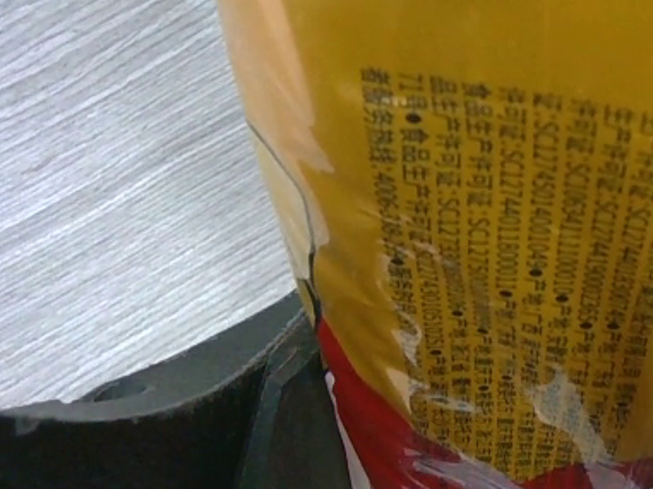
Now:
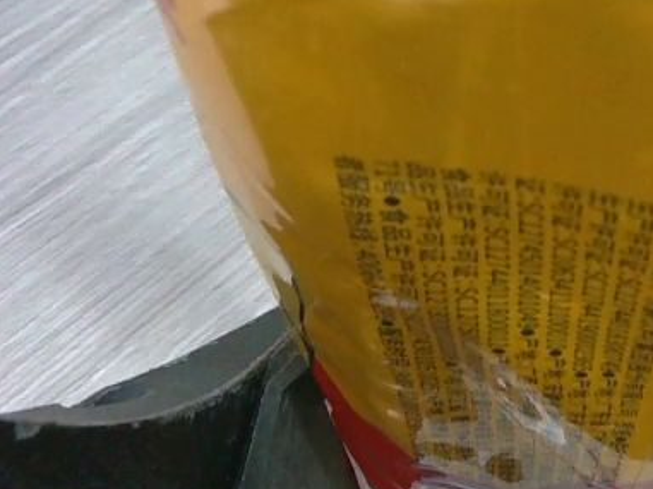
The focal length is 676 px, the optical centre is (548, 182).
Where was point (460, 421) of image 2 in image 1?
moved
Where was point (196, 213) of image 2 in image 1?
hidden
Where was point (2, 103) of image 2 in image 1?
[194, 35]
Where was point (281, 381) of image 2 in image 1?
on the gripper
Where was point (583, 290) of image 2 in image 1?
moved
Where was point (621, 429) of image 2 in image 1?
moved
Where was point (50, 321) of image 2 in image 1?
[206, 253]
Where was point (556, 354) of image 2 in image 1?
moved
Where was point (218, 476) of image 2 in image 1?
on the gripper
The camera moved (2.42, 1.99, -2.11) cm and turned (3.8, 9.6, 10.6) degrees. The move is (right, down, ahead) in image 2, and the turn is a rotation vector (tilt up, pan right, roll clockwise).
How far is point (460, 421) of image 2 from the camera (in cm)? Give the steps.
In image 1: it moved, so can't triangulate
Depth ≈ 8.1 cm
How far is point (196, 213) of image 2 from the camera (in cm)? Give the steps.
In image 1: hidden, so can't triangulate
Depth ≈ 28.5 cm
